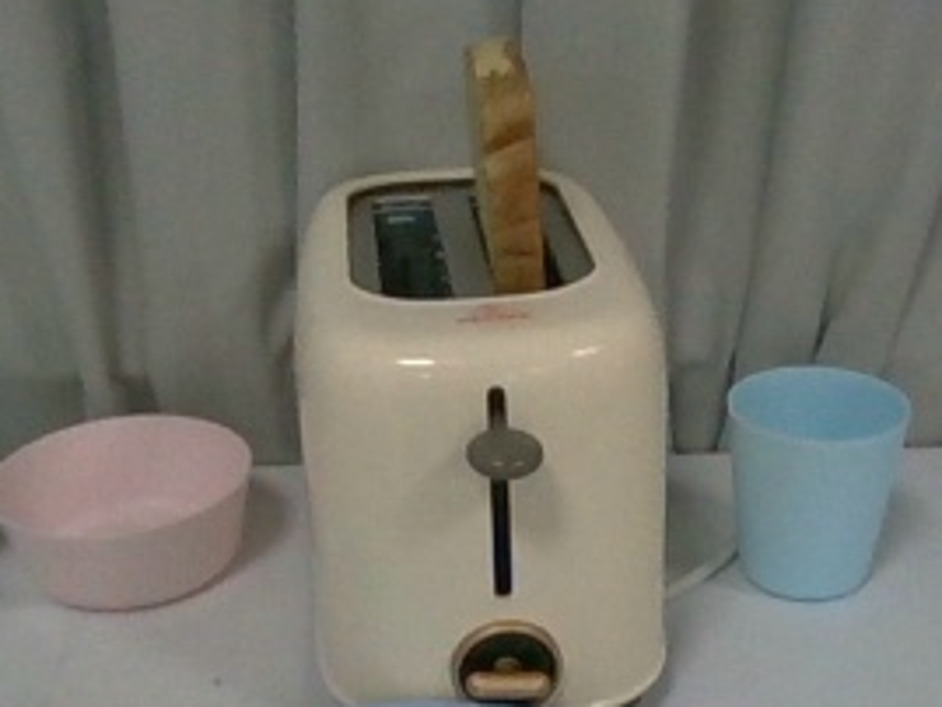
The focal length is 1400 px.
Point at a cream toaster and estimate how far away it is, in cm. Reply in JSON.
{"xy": [485, 432], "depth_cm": 45.7}
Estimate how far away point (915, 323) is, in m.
0.685
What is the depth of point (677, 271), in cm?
66.6
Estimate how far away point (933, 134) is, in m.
0.622
